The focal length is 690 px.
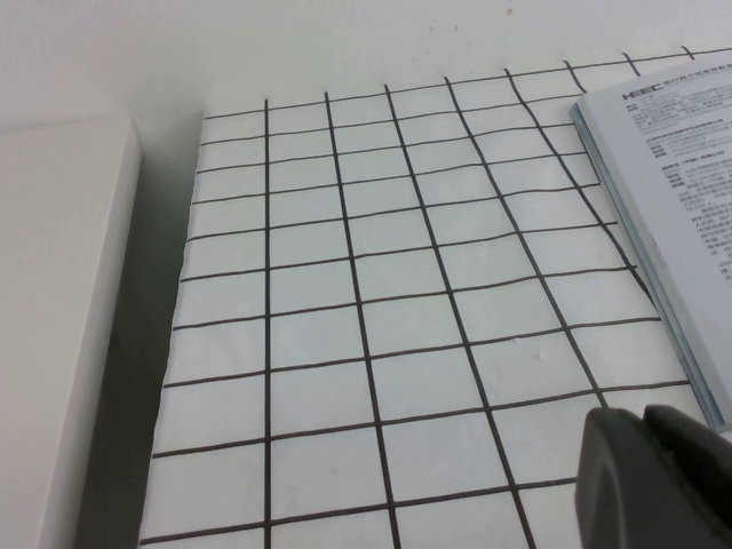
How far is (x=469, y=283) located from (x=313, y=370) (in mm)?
111

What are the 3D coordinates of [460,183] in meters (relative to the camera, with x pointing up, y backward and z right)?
(0.072, -0.496, 0.071)

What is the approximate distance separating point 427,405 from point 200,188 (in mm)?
269

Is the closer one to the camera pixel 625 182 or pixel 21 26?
pixel 625 182

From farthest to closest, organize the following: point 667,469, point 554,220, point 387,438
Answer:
point 554,220, point 387,438, point 667,469

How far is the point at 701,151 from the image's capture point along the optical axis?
0.504 meters

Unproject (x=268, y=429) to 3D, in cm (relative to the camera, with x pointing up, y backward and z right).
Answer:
(-7.2, -34.1, -4.6)

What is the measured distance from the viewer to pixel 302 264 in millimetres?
440

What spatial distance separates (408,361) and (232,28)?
1.179 feet

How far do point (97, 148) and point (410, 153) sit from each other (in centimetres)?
26.9

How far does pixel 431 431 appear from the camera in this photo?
0.332m

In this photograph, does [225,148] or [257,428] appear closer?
[257,428]

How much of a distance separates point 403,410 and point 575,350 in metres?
0.099

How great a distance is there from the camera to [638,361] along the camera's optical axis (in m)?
0.357

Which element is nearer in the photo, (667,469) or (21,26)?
(667,469)

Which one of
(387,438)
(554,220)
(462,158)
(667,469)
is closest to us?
(667,469)

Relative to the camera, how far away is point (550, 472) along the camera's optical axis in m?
0.311

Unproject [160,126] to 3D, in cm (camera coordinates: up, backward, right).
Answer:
(14.4, -63.7, -18.4)

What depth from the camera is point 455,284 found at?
413 mm

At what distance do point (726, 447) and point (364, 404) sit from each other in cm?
26.2

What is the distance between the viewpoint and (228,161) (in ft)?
1.800

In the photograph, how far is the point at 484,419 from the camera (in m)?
0.336

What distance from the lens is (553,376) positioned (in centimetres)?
35.3
